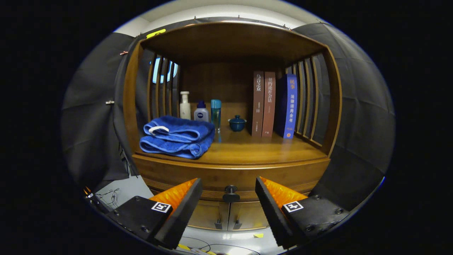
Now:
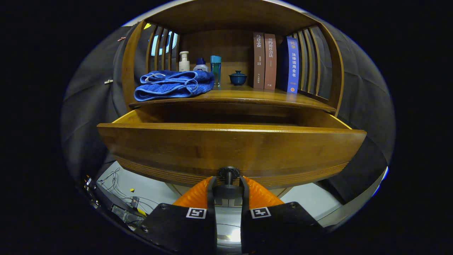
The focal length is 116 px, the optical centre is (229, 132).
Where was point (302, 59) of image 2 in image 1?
[300, 96]
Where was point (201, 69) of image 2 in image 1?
[202, 114]
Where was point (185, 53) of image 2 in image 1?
[186, 94]
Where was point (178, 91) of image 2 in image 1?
[183, 151]
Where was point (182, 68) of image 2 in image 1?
[183, 112]
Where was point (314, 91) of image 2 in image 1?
[309, 132]
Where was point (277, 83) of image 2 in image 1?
[275, 127]
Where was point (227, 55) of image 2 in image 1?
[226, 94]
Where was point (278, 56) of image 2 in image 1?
[277, 97]
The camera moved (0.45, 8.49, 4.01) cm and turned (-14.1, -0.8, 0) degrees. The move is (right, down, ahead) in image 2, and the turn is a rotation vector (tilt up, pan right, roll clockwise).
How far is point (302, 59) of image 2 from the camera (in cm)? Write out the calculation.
In image 1: (300, 96)
Lens distortion: too large to triangulate
Estimated depth ≈ 27.8 cm
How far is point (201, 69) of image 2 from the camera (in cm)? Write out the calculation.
In image 1: (202, 114)
Lens distortion: too large to triangulate
Estimated depth ≈ 37.4 cm
